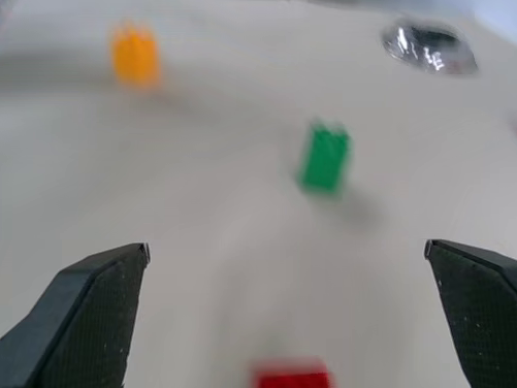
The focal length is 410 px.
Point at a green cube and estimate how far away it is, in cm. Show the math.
Location: (328, 150)
Opposite edges: (318, 190), (331, 129)
Apparent span = sqrt((331 - 318)^2 + (190 - 129)^2) = 62 px
Physical span ≈ 4.7 cm
Depth = focal length * physical span / apparent span = 410 * 4.7 / 62 = 31.1 cm
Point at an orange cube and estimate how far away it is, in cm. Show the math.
Location: (135, 53)
Opposite edges: (135, 26), (135, 86)
Apparent span = 86 - 26 = 60 px
Physical span ≈ 5.3 cm
Depth = focal length * physical span / apparent span = 410 * 5.3 / 60 = 36.2 cm
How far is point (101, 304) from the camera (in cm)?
7.4
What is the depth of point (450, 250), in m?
0.093
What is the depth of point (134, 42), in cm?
35.8
